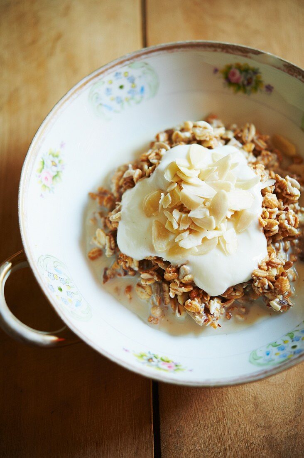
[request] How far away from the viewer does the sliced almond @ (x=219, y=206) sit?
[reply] approximately 21.5 cm
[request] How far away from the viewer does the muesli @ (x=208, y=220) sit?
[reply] approximately 21.5 cm
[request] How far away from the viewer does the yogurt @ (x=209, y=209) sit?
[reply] approximately 21.7 cm
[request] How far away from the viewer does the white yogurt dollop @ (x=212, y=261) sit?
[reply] approximately 22.1 cm
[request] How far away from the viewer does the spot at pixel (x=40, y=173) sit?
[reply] approximately 23.9 cm
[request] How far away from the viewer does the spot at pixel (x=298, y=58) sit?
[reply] approximately 27.9 cm
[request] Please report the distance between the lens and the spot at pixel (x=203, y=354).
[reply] approximately 22.5 cm
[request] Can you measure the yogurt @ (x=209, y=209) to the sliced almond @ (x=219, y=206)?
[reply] approximately 0.5 cm
